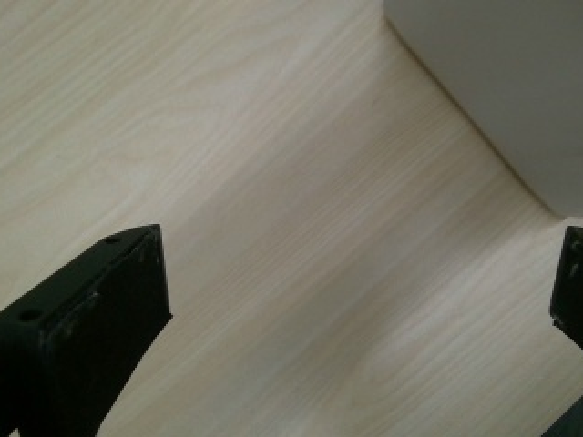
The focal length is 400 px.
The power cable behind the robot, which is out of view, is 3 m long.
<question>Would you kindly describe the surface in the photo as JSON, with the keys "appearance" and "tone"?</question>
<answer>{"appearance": "wood grain", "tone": "light"}</answer>
<question>depth of point (529, 390)
(in centimetres)</question>
<answer>18.6 centimeters</answer>
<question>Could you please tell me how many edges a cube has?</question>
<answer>A cube has 12 edges.</answer>
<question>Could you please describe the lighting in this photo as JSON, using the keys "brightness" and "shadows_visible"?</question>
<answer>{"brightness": "dim", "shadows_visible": true}</answer>
<question>Which of point (71, 99) and the spot at (565, 90) is at the greater distance from the camera?</question>
<answer>point (71, 99)</answer>
<question>For this photo, is point (121, 357) or point (13, 55) closer to the camera?</question>
<answer>point (121, 357)</answer>
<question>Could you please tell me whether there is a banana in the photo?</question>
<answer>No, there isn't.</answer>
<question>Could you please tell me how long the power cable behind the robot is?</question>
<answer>The power cable behind the robot is 3 m long.</answer>
